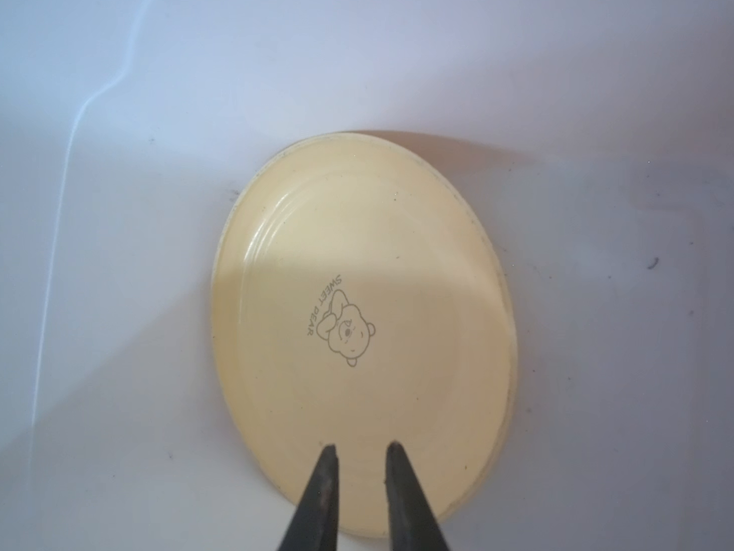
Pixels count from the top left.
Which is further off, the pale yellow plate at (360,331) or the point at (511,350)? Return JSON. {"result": "pale yellow plate at (360,331)"}
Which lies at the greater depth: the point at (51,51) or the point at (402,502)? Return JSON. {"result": "point at (51,51)"}
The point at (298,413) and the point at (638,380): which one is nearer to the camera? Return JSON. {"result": "point at (638,380)"}
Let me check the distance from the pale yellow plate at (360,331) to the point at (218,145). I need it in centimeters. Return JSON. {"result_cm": 13.7}
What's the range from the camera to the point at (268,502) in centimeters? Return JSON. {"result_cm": 21.8}
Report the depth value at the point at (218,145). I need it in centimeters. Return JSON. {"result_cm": 20.6}
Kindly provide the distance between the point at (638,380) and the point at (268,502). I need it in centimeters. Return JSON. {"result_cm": 21.3}
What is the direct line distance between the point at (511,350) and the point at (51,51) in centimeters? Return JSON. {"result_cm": 24.4}
